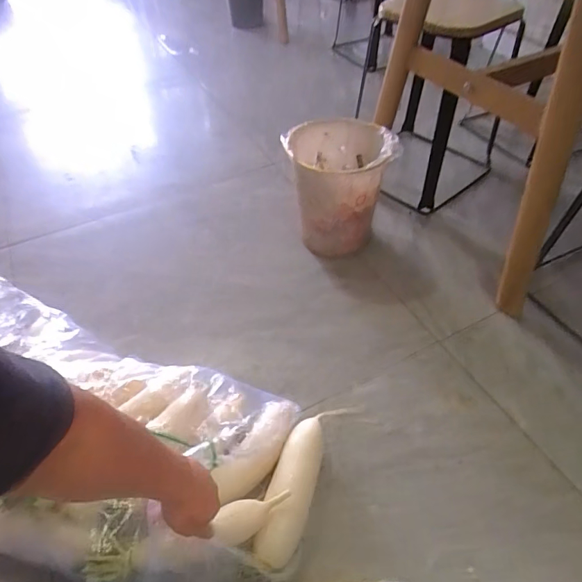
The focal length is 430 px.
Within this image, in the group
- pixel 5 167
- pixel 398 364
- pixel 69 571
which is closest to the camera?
pixel 69 571

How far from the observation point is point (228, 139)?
1.607 m

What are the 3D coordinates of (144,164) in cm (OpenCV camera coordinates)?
(-51.7, -44.4, 152.5)

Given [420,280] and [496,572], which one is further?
[420,280]

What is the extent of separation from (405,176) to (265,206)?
16.37 inches

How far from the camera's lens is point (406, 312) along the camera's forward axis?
0.987 meters

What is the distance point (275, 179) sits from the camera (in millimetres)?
1388

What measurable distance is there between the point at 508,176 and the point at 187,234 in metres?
0.972

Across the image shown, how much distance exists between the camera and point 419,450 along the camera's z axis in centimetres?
77.8

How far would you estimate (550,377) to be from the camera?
858mm

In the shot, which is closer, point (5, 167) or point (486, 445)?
point (486, 445)

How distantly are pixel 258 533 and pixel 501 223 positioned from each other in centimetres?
100.4

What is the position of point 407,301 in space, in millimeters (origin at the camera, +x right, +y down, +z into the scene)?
(271, 25, 1009)

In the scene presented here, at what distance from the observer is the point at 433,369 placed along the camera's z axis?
0.882 meters

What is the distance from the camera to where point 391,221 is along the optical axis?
3.916 ft

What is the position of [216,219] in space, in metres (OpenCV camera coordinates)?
(-0.210, -0.201, 1.221)

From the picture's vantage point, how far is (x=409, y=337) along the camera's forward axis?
0.935m

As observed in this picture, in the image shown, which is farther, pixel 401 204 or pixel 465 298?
pixel 401 204

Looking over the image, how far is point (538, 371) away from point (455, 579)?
42.3cm

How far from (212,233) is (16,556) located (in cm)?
80.3

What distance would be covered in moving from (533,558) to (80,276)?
110.6 centimetres

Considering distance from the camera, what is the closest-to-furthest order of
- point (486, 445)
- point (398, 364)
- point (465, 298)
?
point (486, 445) → point (398, 364) → point (465, 298)

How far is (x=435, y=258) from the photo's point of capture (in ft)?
3.641
